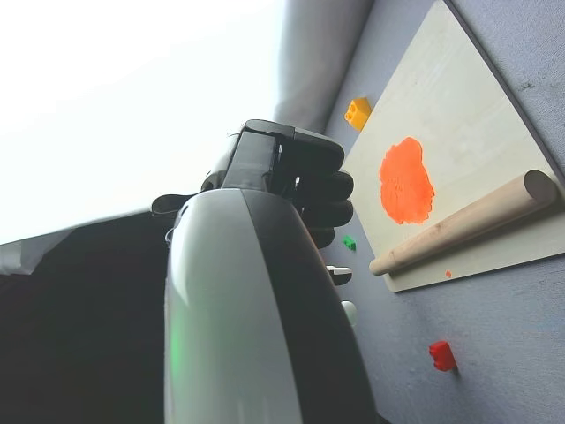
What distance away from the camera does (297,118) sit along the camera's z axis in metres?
0.46

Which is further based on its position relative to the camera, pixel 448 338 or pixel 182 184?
pixel 182 184

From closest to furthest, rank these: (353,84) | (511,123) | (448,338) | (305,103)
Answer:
(511,123) → (448,338) → (353,84) → (305,103)

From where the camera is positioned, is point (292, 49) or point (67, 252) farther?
point (67, 252)

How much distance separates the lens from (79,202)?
513 mm

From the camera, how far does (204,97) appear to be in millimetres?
380

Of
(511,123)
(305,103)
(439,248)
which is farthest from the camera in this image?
(305,103)

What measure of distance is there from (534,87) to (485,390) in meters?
0.30

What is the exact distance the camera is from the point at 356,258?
0.50 metres

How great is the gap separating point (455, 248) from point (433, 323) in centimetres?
12.0

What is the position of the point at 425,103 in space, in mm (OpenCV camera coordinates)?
(128, -128, 265)

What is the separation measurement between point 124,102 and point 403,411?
2.132 feet

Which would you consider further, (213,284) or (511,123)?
(511,123)

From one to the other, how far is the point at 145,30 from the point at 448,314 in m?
0.46

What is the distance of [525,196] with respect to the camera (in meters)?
0.18

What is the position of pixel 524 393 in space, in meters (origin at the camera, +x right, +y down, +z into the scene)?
(0.216, 0.148, 0.247)

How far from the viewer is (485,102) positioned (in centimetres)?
21.2

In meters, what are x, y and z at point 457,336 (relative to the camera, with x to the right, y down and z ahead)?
(0.189, 0.116, 0.314)

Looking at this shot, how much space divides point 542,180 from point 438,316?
206 millimetres

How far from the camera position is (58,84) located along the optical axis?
31.1cm

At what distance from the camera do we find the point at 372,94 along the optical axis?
33.8cm

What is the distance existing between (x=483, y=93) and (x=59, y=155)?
1.749 feet

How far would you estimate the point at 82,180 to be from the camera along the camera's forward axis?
1.524ft
